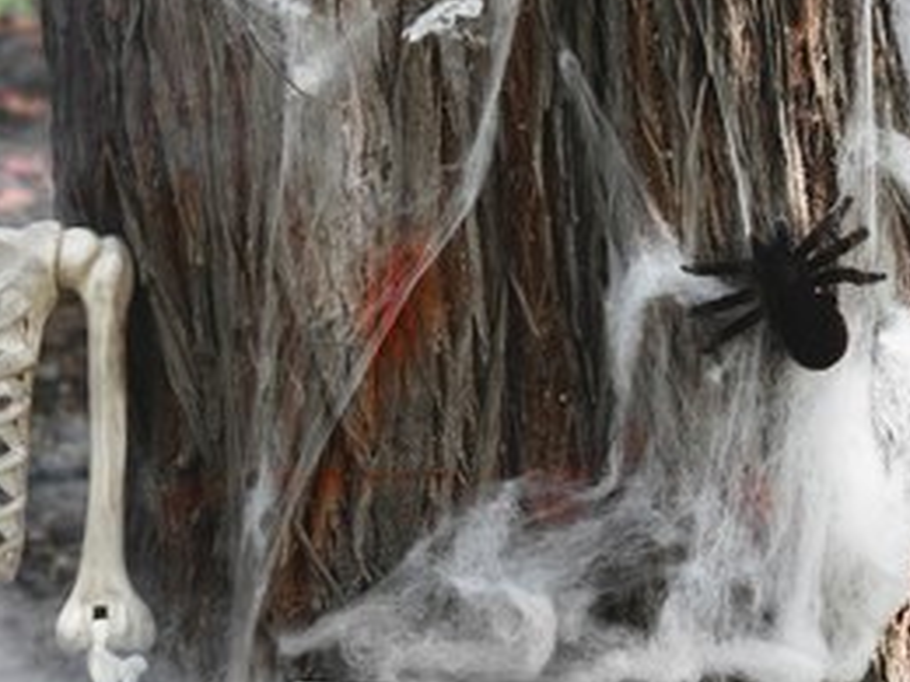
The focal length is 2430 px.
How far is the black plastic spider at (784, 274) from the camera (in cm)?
329.5
